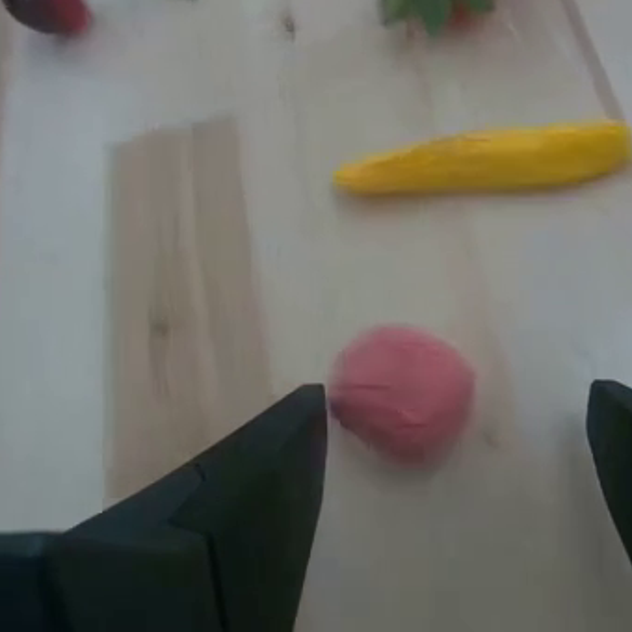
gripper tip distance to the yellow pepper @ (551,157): 61 mm
